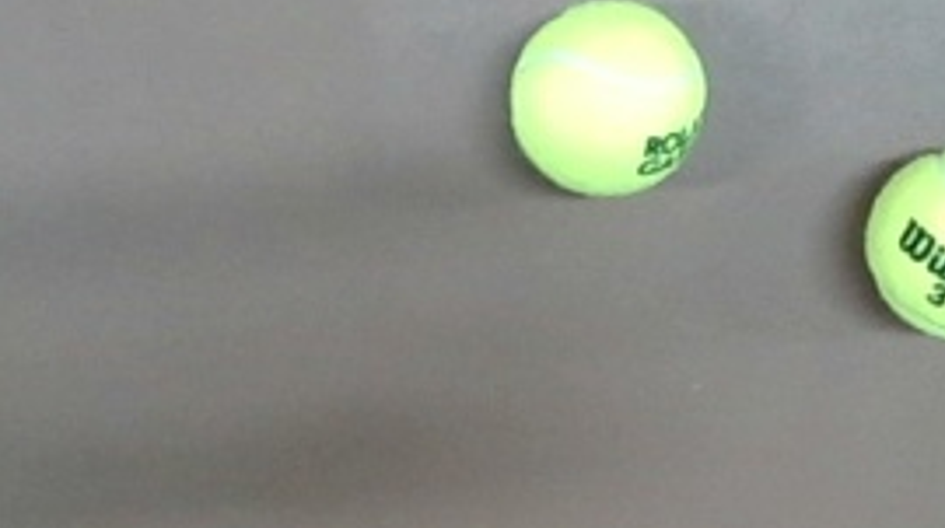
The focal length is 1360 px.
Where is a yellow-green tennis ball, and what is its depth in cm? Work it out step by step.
Position in the image: (610, 89)
Edge pixels: (512, 97), (705, 97)
Span in the image = 705 - 512 = 193 px
Real span ~ 6.5 cm
Depth = focal length * real span / span in the image = 1360 * 6.5 / 193 = 45.8 cm
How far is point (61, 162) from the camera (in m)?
0.52
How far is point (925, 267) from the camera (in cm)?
45.5
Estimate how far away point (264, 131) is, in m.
0.51
